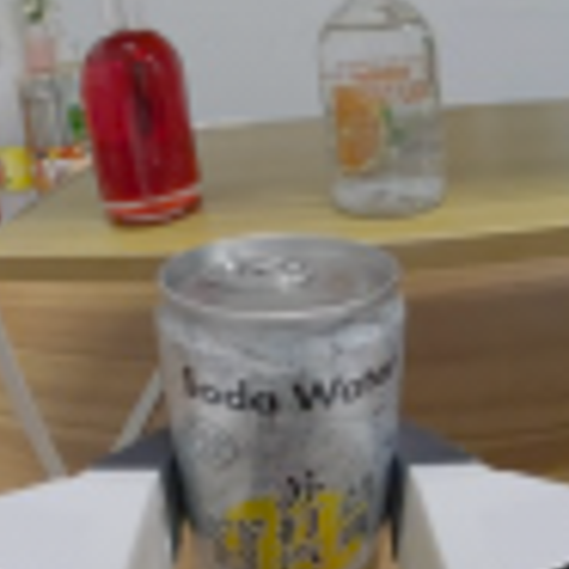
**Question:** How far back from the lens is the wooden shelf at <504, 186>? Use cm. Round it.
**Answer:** 18 centimetres

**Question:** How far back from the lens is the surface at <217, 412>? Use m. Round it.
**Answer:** 0.09 metres

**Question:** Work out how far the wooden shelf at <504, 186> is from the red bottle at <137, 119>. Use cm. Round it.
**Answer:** 13 centimetres

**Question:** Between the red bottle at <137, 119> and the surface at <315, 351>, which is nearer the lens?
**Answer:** The surface at <315, 351>

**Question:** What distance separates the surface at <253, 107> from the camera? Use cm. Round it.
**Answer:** 194 centimetres

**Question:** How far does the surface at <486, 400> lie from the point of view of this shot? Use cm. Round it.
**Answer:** 31 centimetres

